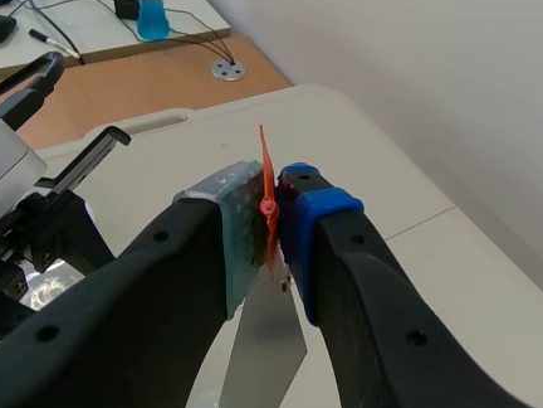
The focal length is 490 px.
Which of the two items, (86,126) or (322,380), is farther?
(86,126)

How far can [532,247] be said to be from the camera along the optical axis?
652 millimetres

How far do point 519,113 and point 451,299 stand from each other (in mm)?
278

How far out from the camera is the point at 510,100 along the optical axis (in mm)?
601

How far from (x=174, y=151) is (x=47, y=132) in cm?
40.8

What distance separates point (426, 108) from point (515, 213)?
0.206 meters

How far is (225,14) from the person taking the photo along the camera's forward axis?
120.2cm

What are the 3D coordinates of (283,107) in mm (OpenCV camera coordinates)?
(16, -128, 649)

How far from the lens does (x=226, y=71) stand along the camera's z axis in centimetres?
104.5

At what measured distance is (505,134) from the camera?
24.66 inches

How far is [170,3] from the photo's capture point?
1.187m

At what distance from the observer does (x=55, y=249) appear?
25.0 centimetres

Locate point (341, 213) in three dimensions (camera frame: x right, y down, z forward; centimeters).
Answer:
(1.4, 0.2, 10.1)

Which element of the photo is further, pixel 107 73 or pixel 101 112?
pixel 107 73

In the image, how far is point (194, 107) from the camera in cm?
95.8

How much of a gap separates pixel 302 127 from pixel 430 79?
0.760 ft

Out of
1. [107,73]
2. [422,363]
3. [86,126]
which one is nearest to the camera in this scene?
[422,363]

